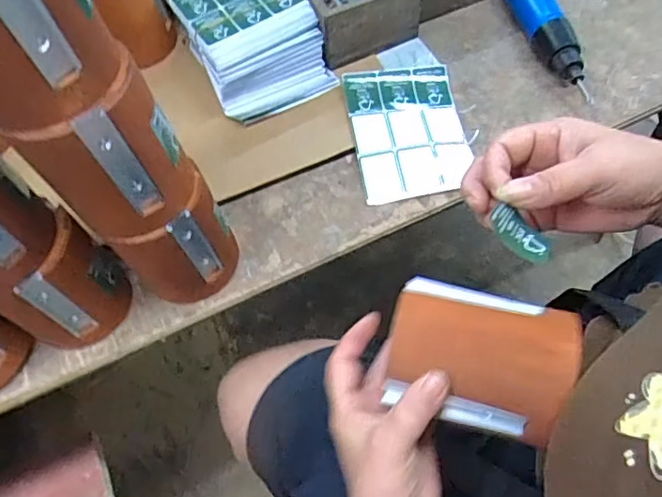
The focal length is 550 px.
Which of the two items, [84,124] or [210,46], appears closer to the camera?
[84,124]

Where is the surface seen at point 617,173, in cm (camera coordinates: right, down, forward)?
(15.2, -4.0, 28.3)

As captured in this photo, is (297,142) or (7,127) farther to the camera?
(297,142)

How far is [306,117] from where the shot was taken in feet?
1.71

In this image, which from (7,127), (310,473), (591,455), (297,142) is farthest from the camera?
(297,142)

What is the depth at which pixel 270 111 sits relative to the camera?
52.3cm

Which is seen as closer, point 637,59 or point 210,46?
point 210,46

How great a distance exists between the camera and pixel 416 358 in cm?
30.0

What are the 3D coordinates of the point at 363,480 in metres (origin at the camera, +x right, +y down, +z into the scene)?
(0.019, 0.132, 0.315)

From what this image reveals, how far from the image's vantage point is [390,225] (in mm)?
468

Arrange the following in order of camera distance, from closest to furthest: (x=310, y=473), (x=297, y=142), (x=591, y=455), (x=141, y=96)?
(x=591, y=455)
(x=141, y=96)
(x=310, y=473)
(x=297, y=142)

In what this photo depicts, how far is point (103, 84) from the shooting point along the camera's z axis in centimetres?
29.1

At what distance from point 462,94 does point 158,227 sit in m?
0.32

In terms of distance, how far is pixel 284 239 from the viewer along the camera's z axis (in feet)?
1.55

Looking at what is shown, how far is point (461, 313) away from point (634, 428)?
0.11 metres

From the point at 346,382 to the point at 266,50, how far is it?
30.8cm

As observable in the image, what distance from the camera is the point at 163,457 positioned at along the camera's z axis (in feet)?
3.54

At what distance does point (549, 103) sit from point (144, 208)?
38.5cm

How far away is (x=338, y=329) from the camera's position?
1142mm

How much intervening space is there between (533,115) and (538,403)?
31.8cm

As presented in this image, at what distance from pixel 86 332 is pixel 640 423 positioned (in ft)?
1.22

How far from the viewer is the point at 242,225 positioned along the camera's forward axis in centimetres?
47.9

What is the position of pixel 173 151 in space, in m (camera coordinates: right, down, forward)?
(-0.097, -0.060, 0.345)
